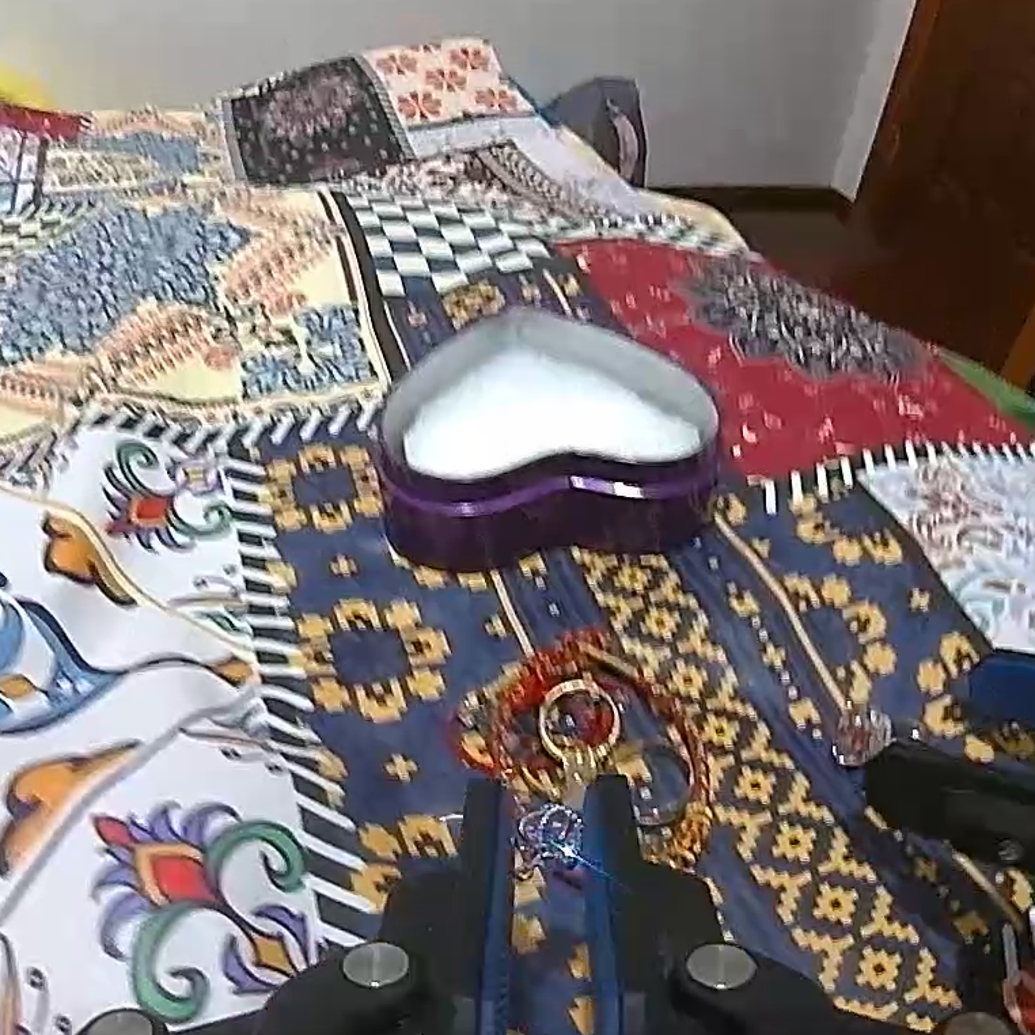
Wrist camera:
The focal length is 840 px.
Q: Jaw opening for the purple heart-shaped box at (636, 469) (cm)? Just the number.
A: 10.1
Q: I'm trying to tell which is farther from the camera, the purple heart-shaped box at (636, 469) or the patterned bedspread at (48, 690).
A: purple heart-shaped box
